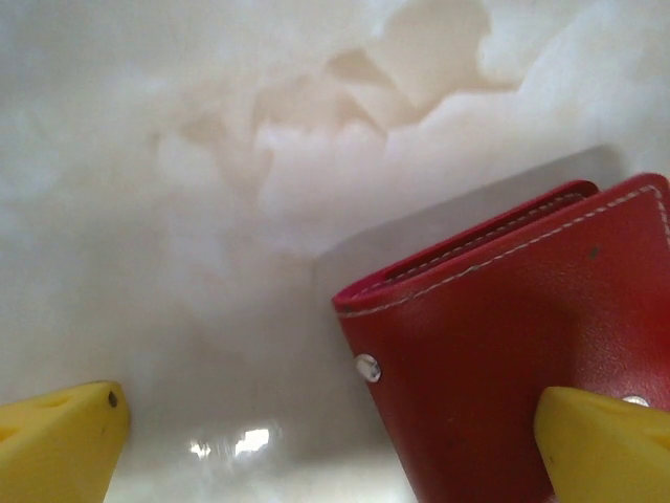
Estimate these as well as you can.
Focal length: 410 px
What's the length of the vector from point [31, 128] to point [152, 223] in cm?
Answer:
3.2 cm
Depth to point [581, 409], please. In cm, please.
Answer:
7.9 cm
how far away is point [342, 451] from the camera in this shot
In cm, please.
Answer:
10.4 cm
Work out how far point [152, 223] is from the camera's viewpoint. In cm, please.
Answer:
9.2 cm
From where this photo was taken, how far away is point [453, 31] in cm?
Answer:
9.5 cm
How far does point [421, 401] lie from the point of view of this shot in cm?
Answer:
8.7 cm
